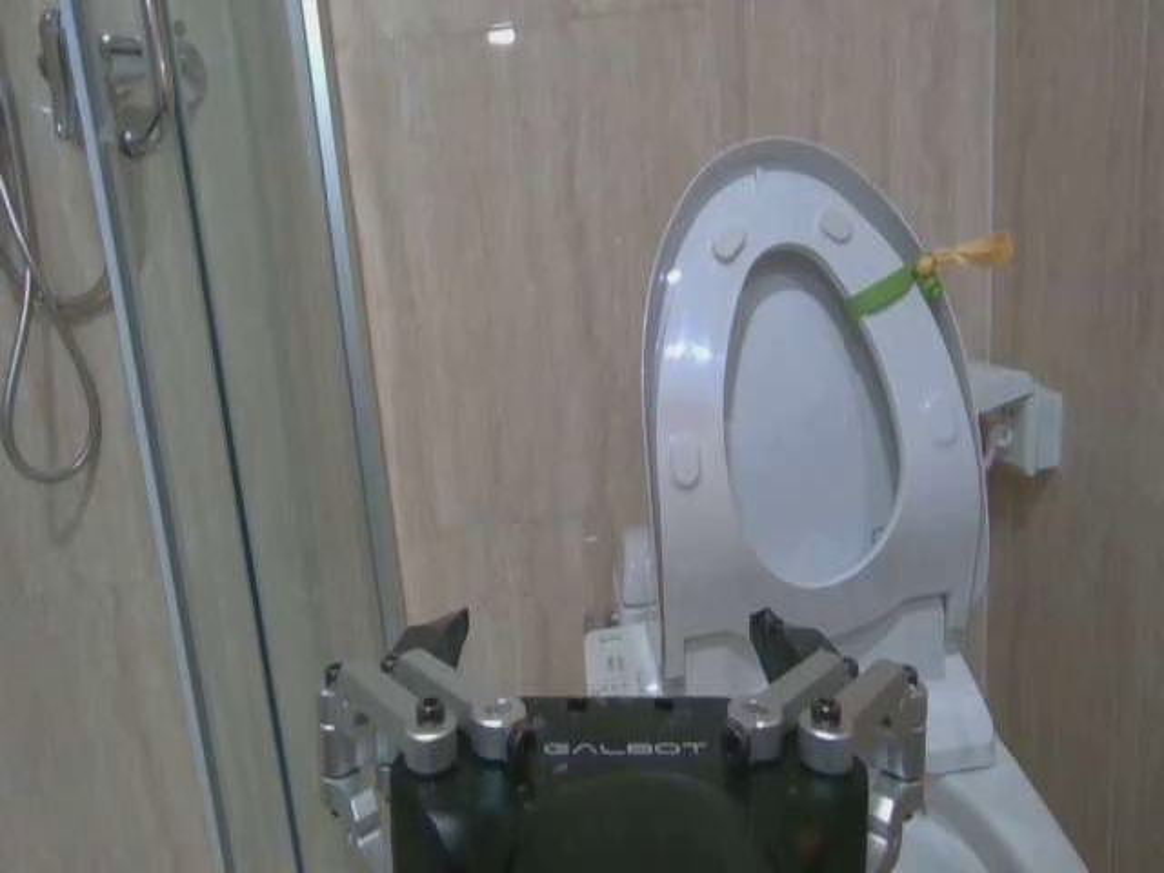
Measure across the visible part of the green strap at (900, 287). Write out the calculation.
Actual size ≈ 10.2 cm
Edge pixels: (848, 298), (939, 280)
Apparent size = sqrt((939 - 848)^2 + (298 - 280)^2) = 93 px
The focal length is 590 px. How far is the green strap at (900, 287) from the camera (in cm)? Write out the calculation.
Distance from the camera = focal length * actual size / apparent size = 590 * 10.2 / 93 = 64.7 cm
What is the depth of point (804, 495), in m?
0.727
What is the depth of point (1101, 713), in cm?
87.5
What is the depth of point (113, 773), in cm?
101.8
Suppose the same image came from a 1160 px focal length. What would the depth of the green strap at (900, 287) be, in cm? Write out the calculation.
Distance from the camera = focal length * actual size / apparent size = 1160 * 10.2 / 93 = 127.2 cm
